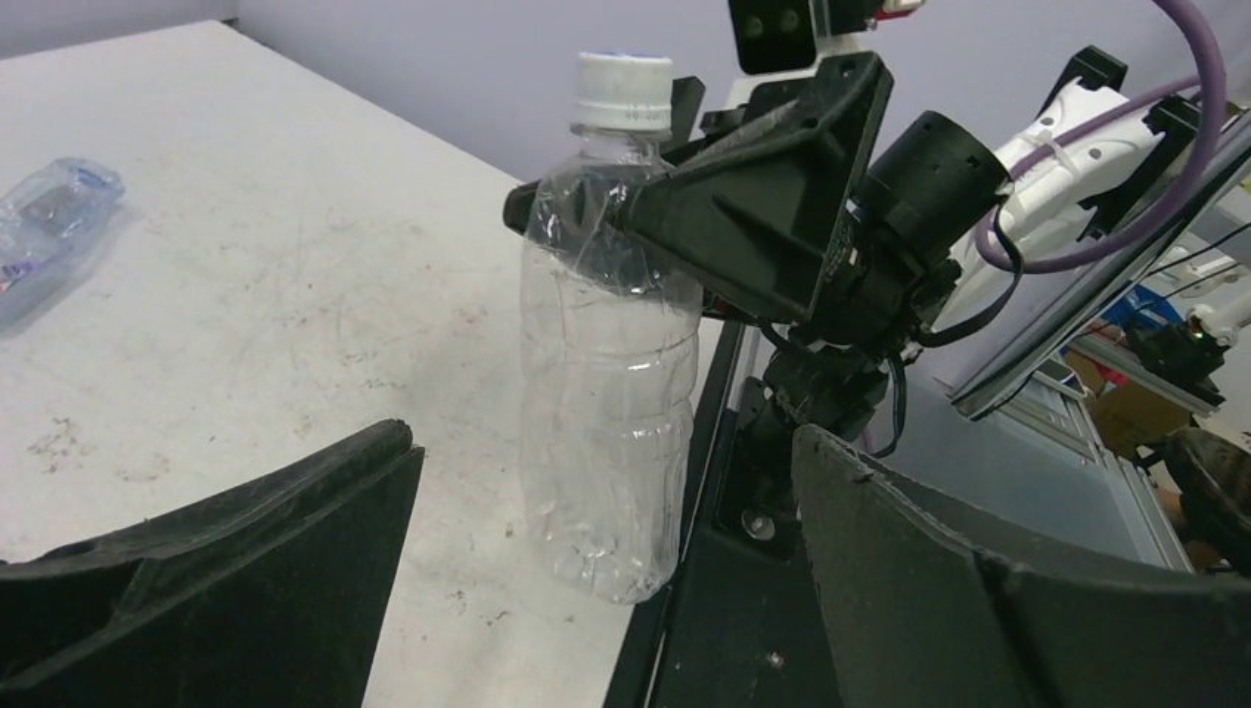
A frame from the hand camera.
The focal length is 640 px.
### What does the white cap measure across? [millimetres] Number only.
28

### Depth reading at the white cap? [millimetres] Number only.
185

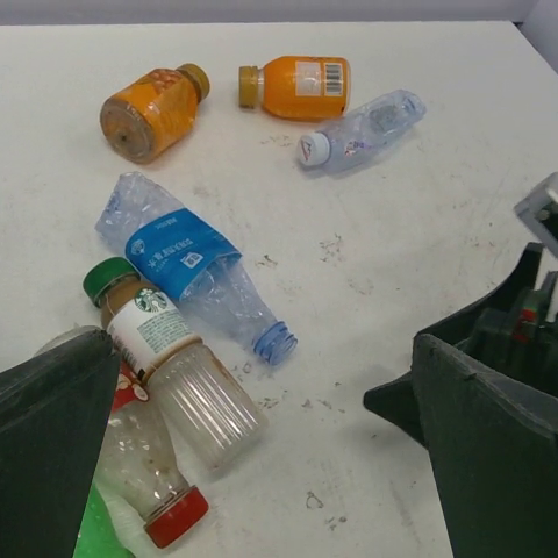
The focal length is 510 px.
### What does the orange bottle at 149,111 measure across? [millimetres] Number only.
61

### Depth reading at the white cap at 313,142? [millimetres] Number only.
497

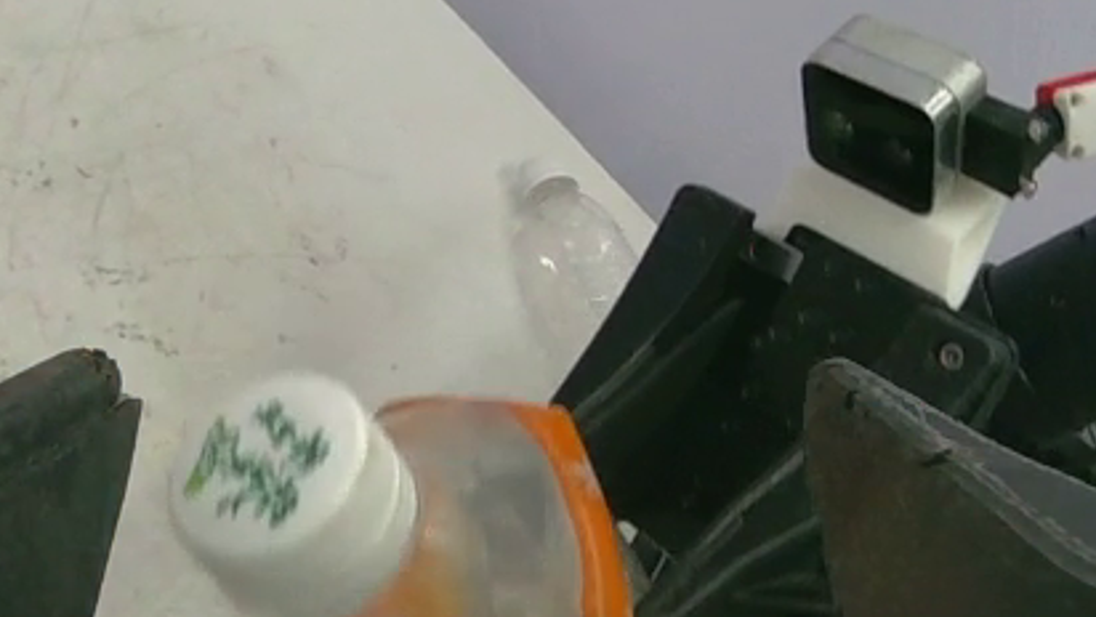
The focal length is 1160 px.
### What does the small white cap at 291,485 measure across? [millimetres] Number only.
29

### Depth reading at the small white cap at 291,485? [millimetres] Number only.
149

